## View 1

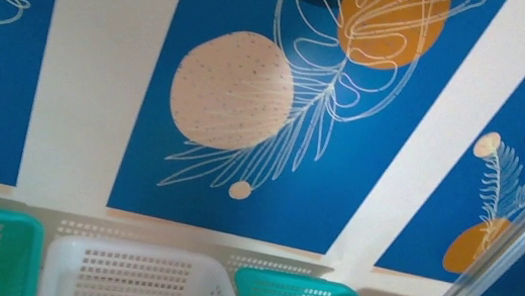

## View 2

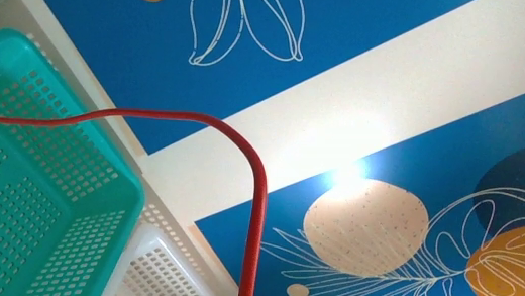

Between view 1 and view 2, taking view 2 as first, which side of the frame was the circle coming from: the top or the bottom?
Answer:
the bottom
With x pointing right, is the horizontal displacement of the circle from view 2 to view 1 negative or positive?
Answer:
negative
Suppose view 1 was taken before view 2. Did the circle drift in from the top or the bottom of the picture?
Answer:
the top
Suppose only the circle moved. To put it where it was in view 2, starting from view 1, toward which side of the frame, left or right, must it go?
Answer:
right
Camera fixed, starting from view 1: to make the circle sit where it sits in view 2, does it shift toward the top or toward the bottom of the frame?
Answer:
toward the bottom
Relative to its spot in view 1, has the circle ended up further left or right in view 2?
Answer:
right
